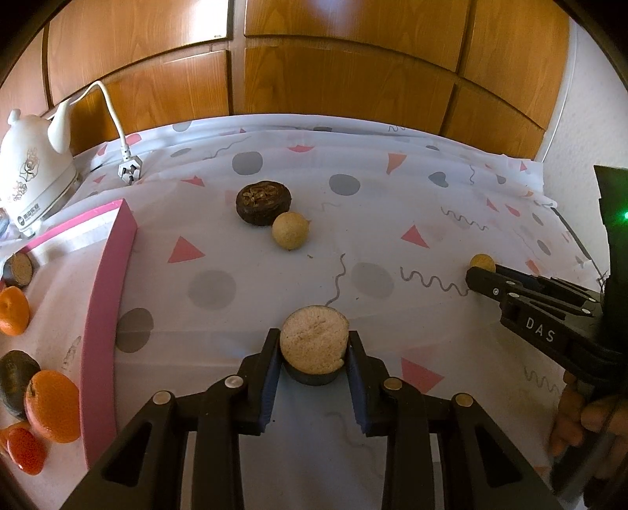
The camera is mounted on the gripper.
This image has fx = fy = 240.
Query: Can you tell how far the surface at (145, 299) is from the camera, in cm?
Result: 12.2 cm.
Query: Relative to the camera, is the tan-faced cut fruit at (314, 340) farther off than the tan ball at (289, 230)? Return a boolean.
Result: False
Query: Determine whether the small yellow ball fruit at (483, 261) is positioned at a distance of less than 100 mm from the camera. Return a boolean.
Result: False
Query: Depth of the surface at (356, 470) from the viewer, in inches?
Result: 3.1 in.
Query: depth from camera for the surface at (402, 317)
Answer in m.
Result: 0.139 m.
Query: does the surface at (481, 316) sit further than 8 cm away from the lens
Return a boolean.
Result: True
